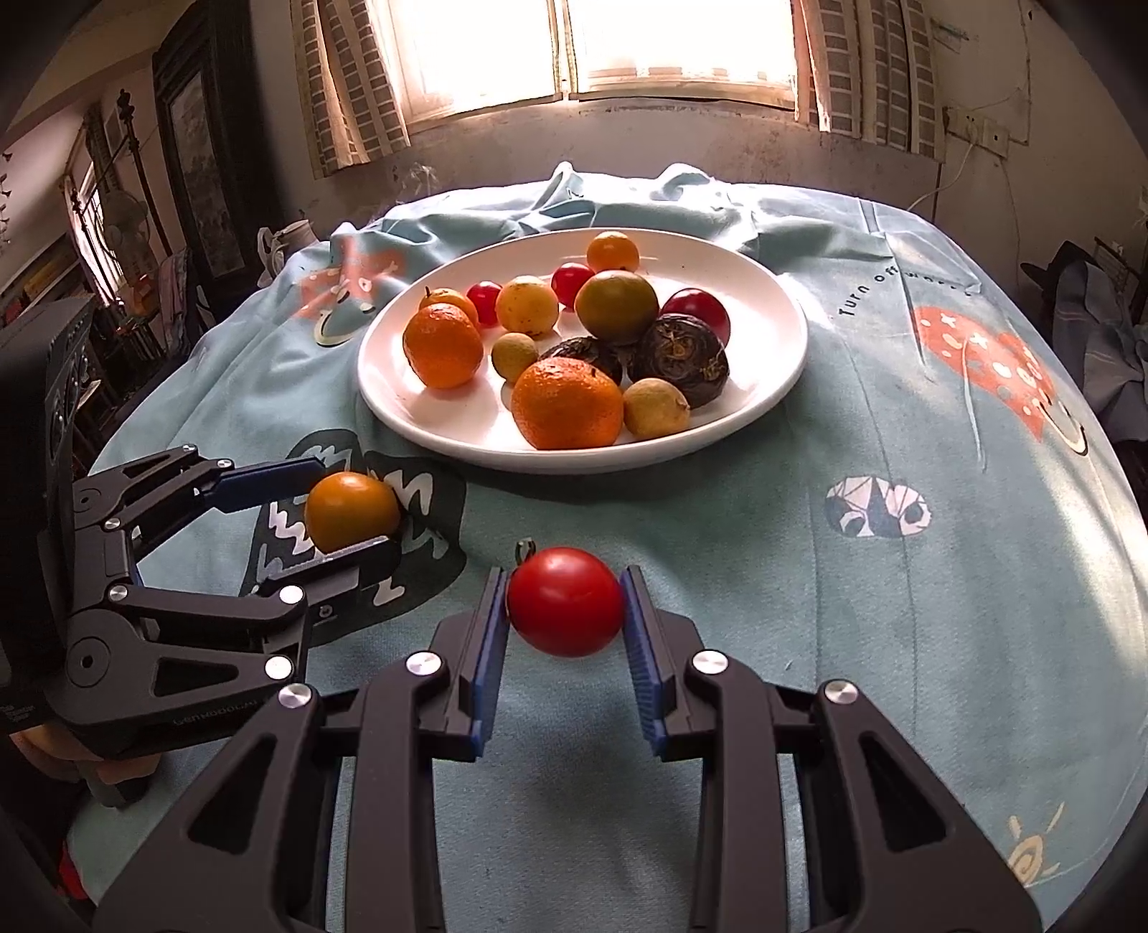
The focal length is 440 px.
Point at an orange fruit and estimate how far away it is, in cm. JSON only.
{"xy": [564, 402], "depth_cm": 15.6}
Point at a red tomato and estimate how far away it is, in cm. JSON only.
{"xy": [564, 597], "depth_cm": 10.6}
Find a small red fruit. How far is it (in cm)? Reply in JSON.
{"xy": [484, 293], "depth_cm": 26.5}
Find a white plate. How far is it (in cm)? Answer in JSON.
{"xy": [468, 423], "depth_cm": 21.1}
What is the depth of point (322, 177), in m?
0.902
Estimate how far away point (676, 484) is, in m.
0.178
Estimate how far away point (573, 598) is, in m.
0.106
